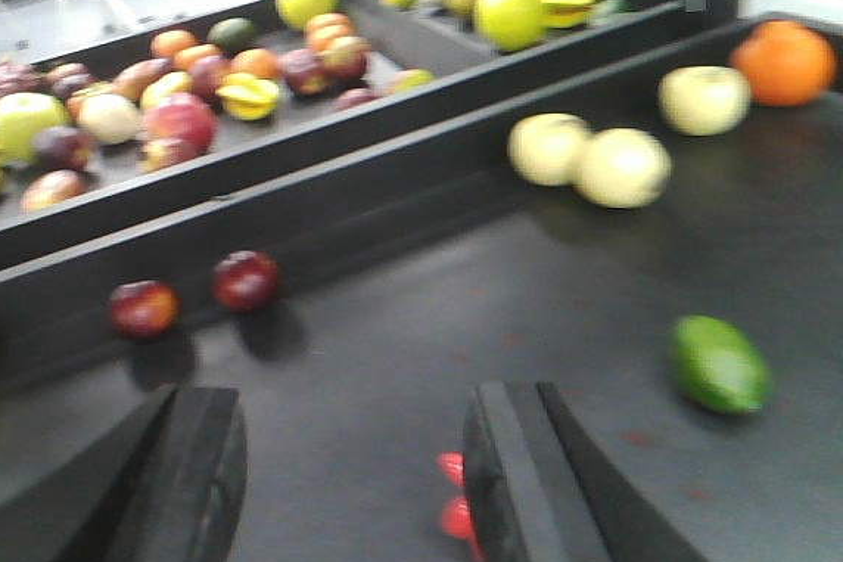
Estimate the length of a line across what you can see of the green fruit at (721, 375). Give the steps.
True span ≈ 6.7 cm
Opposite edges: (721, 320), (721, 412)
Apparent span = 412 − 320 = 92 px
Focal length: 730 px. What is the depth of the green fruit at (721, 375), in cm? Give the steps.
Depth = focal length × true span / apparent span = 730 × 6.7 / 92 = 53.2 cm
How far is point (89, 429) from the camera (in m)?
0.647
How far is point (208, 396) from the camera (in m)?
0.122
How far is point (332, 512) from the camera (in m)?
0.523
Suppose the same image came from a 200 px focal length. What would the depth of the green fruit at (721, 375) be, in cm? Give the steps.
Depth = focal length × true span / apparent span = 200 × 6.7 / 92 = 14.6 cm
